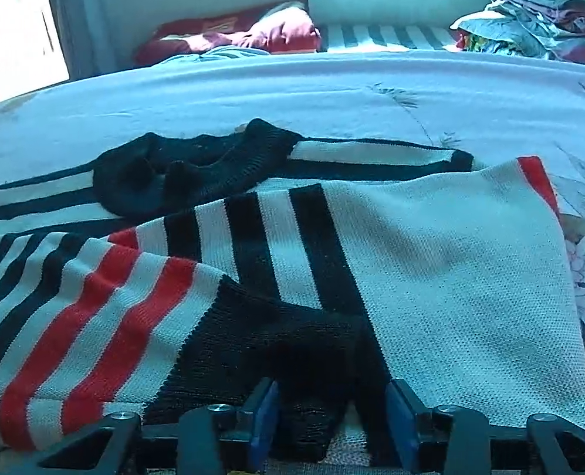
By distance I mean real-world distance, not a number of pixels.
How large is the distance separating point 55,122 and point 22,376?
35.9cm

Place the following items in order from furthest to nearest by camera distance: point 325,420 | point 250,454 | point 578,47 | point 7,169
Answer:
point 578,47
point 7,169
point 325,420
point 250,454

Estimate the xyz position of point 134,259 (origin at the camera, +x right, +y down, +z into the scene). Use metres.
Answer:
(-0.086, 0.010, 0.229)

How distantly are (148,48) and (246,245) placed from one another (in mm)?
1355

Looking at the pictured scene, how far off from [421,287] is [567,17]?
978 mm

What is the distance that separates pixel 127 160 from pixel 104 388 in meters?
0.20

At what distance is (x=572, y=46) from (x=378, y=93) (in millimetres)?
688

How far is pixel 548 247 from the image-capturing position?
0.648ft

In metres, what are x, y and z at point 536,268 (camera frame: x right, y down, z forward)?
(0.117, 0.013, 0.188)

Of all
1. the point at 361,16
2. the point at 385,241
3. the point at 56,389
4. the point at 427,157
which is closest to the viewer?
the point at 56,389

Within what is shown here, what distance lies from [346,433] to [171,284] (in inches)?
4.50

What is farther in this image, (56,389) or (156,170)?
(156,170)

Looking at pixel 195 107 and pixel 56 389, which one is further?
pixel 195 107

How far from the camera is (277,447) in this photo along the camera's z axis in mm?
146

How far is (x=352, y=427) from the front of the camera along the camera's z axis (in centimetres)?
15.1

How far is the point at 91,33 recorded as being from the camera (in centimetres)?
158.9

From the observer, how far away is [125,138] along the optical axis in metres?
0.37

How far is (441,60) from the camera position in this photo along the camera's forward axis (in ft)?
1.43

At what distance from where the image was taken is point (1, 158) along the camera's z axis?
0.40 meters

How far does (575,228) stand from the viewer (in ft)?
0.76

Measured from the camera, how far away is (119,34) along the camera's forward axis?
1.71 m

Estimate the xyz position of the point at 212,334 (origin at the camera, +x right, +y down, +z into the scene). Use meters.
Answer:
(-0.035, 0.042, 0.186)

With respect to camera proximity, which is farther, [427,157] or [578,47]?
[578,47]
